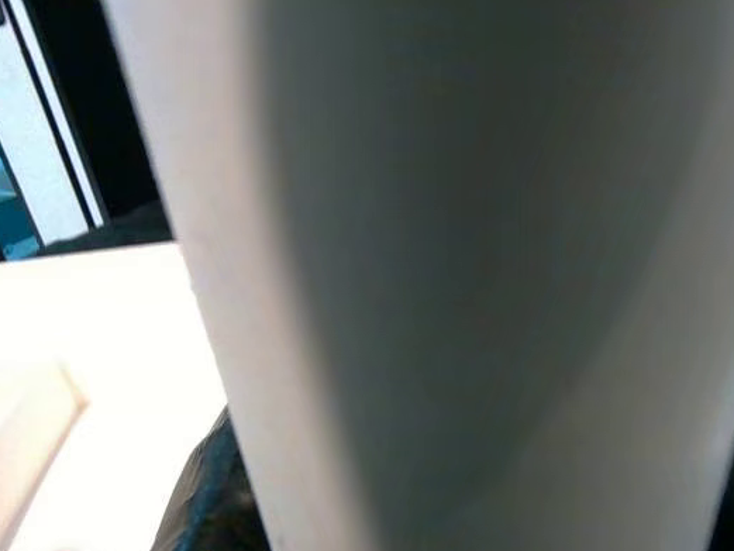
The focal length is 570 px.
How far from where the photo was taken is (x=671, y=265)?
4.8 cm

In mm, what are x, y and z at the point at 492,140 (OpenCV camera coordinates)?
(9, -10, 40)

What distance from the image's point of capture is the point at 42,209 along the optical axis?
2.930ft

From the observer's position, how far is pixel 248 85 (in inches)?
1.63

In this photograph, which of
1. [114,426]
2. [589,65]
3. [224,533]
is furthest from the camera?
[114,426]

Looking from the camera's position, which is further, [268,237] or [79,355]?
[79,355]

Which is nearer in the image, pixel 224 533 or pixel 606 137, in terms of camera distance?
pixel 606 137

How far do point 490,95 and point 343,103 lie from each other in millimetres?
10

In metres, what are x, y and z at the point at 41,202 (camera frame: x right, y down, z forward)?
(-0.501, -0.114, 0.889)

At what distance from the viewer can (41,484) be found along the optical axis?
8.54 inches

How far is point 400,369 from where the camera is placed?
0.158 ft

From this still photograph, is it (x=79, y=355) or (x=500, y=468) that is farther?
(x=79, y=355)

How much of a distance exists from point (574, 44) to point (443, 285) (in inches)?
0.78

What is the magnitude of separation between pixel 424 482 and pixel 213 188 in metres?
0.033

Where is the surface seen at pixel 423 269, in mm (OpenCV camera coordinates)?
(4, 0, 44)

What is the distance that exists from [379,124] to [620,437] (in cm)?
3.7

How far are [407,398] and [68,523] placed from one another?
0.196 m

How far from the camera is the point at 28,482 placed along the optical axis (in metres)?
0.216

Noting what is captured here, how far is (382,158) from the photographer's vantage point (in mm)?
41

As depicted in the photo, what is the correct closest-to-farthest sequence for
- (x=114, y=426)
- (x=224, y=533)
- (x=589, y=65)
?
(x=589, y=65) → (x=224, y=533) → (x=114, y=426)

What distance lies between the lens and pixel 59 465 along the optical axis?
222mm

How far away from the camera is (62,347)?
262 mm
